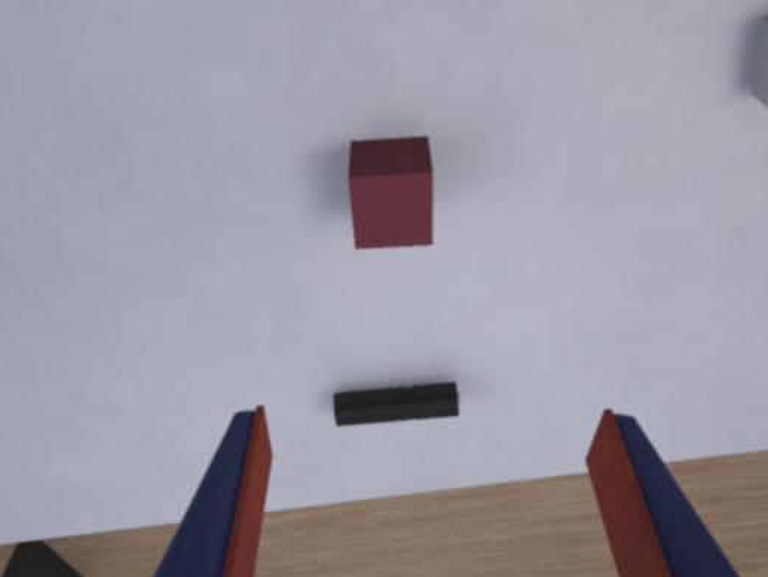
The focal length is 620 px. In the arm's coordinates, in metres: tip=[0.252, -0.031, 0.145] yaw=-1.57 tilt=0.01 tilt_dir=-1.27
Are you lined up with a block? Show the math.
Block: at (391, 192)
Going straight down, the gripper lands at: (404, 107)
Offset right in the image ≈ -0.005 m
Offset up in the image ≈ -0.019 m
Image right, in the arm's axes = (cos(yaw), sin(yaw)) = (cos(-1.57), sin(-1.57)) = (0.001, -1.000)
Image up, in the arm's axes = (-sin(yaw), cos(yaw)) = (1.000, 0.001)
Move = offset right × image right + offset up × image up = -0.005 × (0.001, -1.000) + (-0.019) × (1.000, 0.001) = (-0.019, 0.005) m
Target = tip + move = (0.252, -0.031) + (-0.019, 0.005) = (0.233, -0.026) m
Distance to move = √((-0.019)² + 0.005²) = 0.01965 m
Lined up (within 0.02 m)? 0.01965 < 0.02, so yes
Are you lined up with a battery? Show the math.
Battery: at (397, 403)
Going straight down, the gripper lands at: (404, 107)
Offset right in the image ≈ 0.002 m
Offset up in the image ≈ -0.147 m
Image right, in the arm's axes = (cos(yaw), sin(yaw)) = (cos(-1.57), sin(-1.57)) = (0.001, -1.000)
Image up, in the arm's axes = (-sin(yaw), cos(yaw)) = (1.000, 0.001)
Move = offset right × image right + offset up × image up = 0.002 × (0.001, -1.000) + (-0.147) × (1.000, 0.001) = (-0.147, -0.002) m
Target = tip + move = (0.252, -0.031) + (-0.147, -0.002) = (0.105, -0.033) m
Distance to move = √((-0.147)² + (-0.002)²) = 0.147 m
Lined up (within 0.02 m)? 0.147 ≥ 0.02, so no
